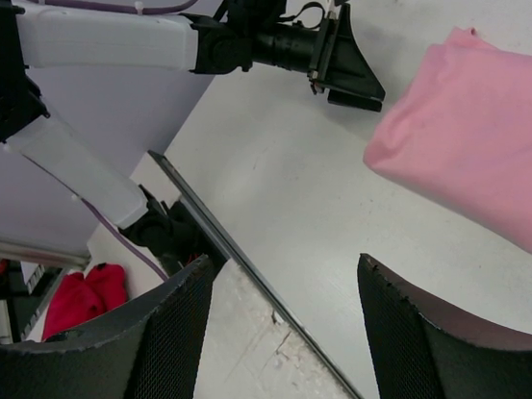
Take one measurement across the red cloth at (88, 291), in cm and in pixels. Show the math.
True size ≈ 16.8 cm
Endpoints: (47, 311), (124, 276)
Apparent size = √((124 − 47)² + (311 − 276)²) = 85 px
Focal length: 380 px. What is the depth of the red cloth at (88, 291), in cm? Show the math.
Distance = focal length × true size / apparent size = 380 × 16.8 / 85 = 75.1 cm
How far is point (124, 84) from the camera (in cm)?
74.9
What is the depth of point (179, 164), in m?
0.79
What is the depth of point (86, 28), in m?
0.38
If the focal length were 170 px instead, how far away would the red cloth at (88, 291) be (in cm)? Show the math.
Distance = focal length × true size / apparent size = 170 × 16.8 / 85 = 33.6 cm
